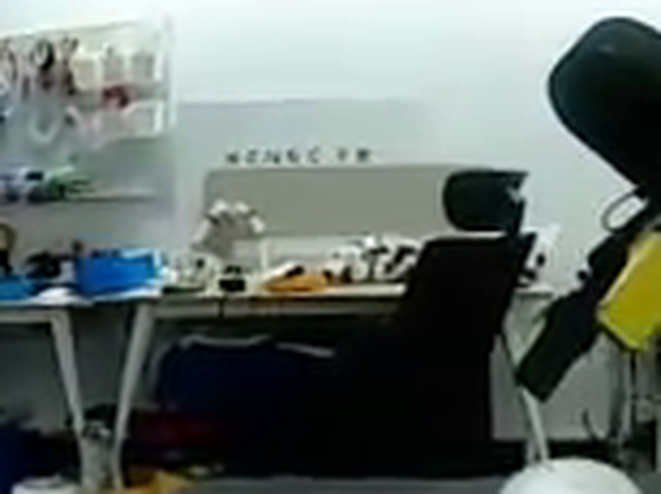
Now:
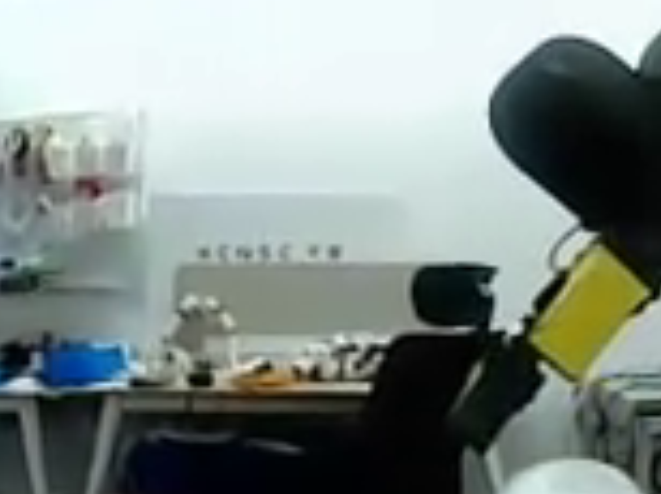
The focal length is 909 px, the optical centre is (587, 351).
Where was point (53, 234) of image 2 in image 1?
[81, 144]
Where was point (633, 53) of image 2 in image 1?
out of view
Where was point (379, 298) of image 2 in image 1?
[410, 200]
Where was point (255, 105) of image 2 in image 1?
[282, 11]
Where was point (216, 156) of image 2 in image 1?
[244, 62]
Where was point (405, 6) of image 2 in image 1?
out of view
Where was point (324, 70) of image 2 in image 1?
out of view
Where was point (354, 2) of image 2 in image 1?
out of view
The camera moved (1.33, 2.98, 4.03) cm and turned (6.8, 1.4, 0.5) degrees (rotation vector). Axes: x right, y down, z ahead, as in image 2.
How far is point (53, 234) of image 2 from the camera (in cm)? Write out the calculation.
In image 1: (81, 144)
Lens distortion: too large to triangulate
Depth ≈ 289.8 cm
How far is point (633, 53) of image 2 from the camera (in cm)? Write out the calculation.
In image 1: out of view, so can't triangulate
Depth ≈ 319.1 cm
